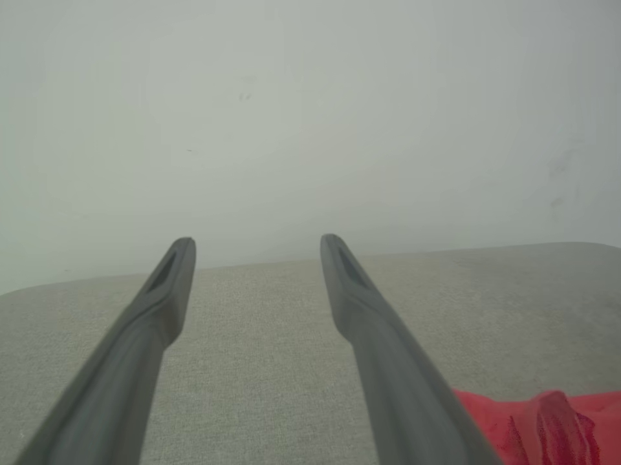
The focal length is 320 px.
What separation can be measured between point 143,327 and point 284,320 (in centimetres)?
30.5

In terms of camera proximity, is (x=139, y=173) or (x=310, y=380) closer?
(x=310, y=380)

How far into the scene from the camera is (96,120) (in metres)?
0.508

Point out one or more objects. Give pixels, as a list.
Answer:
- garment (604,420)

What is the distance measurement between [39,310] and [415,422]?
486mm

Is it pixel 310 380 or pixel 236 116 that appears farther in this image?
pixel 236 116

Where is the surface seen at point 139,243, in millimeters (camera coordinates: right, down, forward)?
(-347, 22, 611)

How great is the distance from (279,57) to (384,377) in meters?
0.594

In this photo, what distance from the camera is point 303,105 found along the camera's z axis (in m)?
0.588

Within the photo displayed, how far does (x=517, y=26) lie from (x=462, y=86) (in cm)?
15.3

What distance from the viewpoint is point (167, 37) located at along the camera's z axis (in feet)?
1.608

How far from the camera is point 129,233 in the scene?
599mm

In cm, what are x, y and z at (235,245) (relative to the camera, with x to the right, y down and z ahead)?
(-15.7, 2.6, 66.1)

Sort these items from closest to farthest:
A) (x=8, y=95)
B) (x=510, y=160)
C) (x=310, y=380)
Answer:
(x=310, y=380) → (x=8, y=95) → (x=510, y=160)

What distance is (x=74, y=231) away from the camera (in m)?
0.570

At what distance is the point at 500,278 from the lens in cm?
47.5

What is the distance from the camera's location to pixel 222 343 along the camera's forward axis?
324 mm

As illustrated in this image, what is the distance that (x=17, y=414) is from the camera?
0.770 ft
